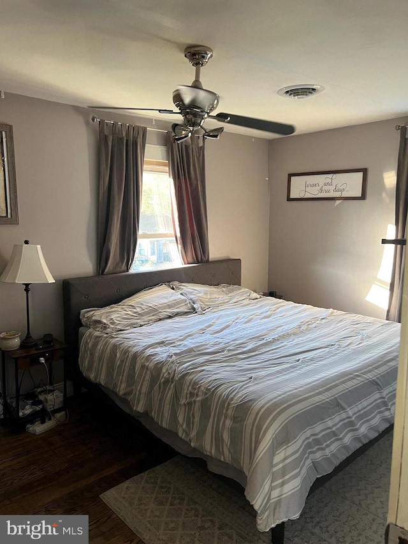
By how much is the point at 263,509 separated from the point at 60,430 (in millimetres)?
1855

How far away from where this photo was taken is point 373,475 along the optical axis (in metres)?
2.47

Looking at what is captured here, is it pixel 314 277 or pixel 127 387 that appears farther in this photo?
pixel 314 277

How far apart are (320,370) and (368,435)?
423 mm

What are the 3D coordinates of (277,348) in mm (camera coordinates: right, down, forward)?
(517, 537, 2785)

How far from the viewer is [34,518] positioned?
2113 mm

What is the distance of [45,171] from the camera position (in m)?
3.34

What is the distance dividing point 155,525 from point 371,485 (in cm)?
130

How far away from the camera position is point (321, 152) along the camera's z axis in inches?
184

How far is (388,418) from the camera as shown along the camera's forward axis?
236 cm

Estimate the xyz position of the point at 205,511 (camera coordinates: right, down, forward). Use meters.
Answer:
(0.01, 1.31, 2.18)

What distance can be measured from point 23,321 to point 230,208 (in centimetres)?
268

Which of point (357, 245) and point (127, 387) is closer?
point (127, 387)

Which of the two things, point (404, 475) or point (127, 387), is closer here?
point (404, 475)

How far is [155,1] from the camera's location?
1788 millimetres

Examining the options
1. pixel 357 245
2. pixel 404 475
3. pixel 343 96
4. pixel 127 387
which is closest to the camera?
pixel 404 475

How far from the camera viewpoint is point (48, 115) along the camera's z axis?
3305mm

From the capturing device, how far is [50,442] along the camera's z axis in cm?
287

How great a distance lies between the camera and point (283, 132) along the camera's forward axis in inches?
106

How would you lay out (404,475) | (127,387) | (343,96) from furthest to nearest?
(343,96), (127,387), (404,475)

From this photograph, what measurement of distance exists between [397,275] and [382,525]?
257 centimetres

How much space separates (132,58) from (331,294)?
136 inches

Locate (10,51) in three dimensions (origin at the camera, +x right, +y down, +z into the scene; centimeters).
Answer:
(-115, -131, 235)
